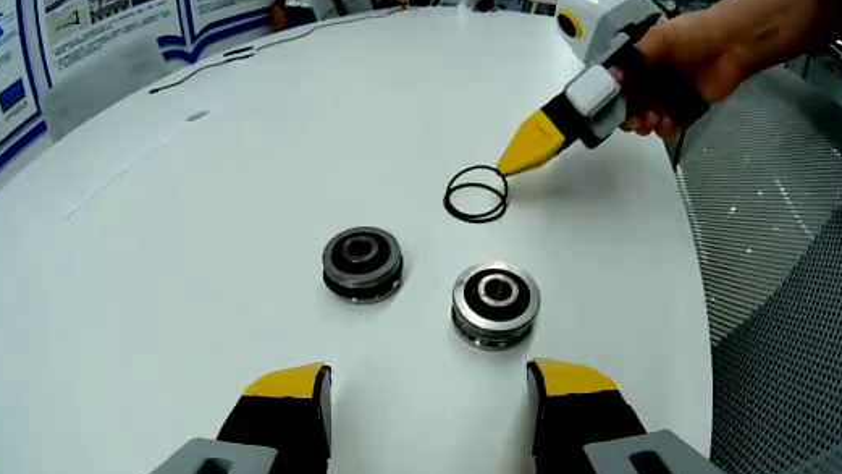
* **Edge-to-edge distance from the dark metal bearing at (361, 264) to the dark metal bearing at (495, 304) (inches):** 1.2
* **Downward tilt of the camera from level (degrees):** 43
